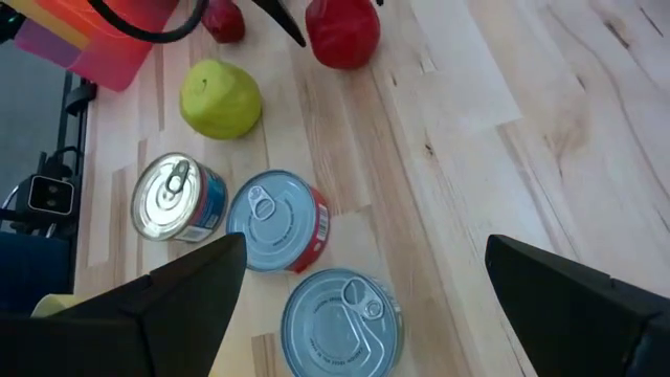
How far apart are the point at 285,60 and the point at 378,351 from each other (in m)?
0.297

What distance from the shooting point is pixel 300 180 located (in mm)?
275

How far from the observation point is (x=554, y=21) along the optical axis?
0.269 m

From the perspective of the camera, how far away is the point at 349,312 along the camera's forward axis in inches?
8.93

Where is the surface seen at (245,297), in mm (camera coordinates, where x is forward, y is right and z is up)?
(297, -79, -95)

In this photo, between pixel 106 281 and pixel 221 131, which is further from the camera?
pixel 106 281

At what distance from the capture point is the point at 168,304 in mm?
66

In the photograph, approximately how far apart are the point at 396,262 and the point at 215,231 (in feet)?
0.588

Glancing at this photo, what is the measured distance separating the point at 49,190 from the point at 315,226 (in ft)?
1.154

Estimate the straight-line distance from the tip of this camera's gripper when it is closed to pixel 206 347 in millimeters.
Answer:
54

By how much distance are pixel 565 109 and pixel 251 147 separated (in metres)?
0.274

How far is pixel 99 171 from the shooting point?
0.426 metres

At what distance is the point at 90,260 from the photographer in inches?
14.99

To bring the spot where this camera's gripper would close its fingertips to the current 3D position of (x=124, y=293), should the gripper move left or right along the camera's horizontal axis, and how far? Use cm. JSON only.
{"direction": "left", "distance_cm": 5.2}

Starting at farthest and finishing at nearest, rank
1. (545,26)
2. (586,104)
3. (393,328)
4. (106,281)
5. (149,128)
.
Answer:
(149,128) > (106,281) > (545,26) > (586,104) > (393,328)

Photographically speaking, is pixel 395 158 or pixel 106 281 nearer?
pixel 395 158

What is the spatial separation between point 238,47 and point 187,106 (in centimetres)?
13.2

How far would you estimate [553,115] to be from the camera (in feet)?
0.816

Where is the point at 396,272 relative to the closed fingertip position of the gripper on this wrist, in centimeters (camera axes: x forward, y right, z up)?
(14.8, 3.6, -4.4)

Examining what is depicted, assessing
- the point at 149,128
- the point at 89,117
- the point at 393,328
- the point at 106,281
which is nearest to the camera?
the point at 393,328

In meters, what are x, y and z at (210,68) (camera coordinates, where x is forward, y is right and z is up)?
(0.306, -0.113, 0.110)

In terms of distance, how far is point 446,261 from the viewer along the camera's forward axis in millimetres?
246

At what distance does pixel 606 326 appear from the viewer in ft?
0.213

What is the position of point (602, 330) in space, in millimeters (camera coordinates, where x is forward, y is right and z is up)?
(66, 52, -28)

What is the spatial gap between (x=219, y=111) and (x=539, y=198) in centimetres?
26.9

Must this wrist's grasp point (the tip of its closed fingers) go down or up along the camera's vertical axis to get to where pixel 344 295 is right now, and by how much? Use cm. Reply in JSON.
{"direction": "down", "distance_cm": 5.4}

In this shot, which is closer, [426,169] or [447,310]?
[447,310]
